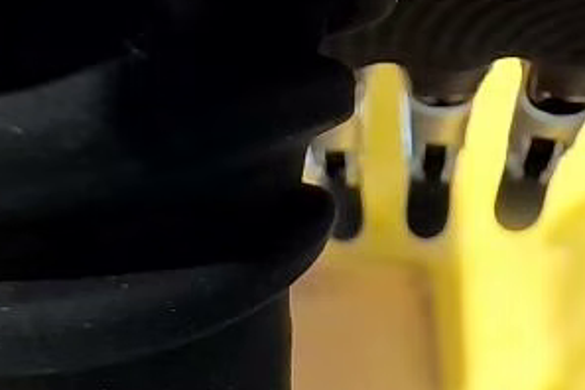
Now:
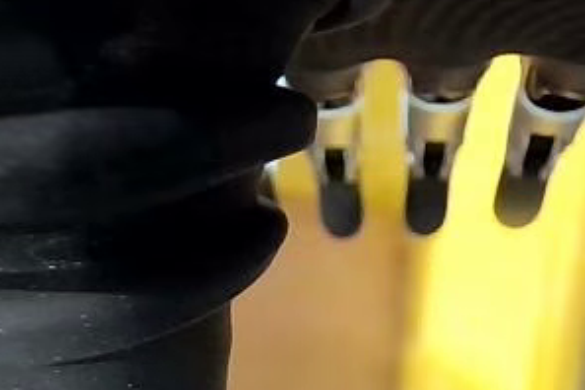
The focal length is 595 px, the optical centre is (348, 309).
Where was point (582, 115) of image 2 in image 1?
on the gripper
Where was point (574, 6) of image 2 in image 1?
on the gripper
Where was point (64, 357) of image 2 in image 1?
on the gripper
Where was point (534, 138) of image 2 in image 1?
on the gripper
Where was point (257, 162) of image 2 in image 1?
on the gripper
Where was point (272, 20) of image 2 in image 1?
on the gripper
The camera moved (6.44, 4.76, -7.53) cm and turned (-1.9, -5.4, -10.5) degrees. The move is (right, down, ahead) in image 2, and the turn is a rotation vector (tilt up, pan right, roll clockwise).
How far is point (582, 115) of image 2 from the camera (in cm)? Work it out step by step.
Match in image 1: it moves with the camera, so can't triangulate
Depth by eye ≈ 13.5 cm
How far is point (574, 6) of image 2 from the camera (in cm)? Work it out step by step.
Match in image 1: it moves with the camera, so can't triangulate
Depth by eye ≈ 8.0 cm
